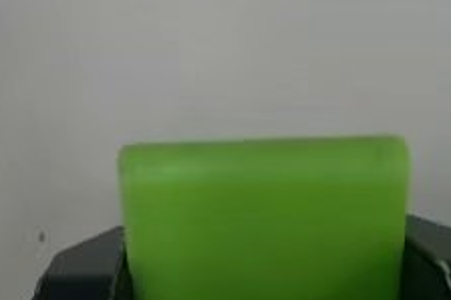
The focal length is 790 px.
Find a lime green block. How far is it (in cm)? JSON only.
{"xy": [262, 242], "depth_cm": 8.0}
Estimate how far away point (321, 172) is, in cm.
7.7
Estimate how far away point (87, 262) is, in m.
0.082
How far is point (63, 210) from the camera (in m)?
0.113
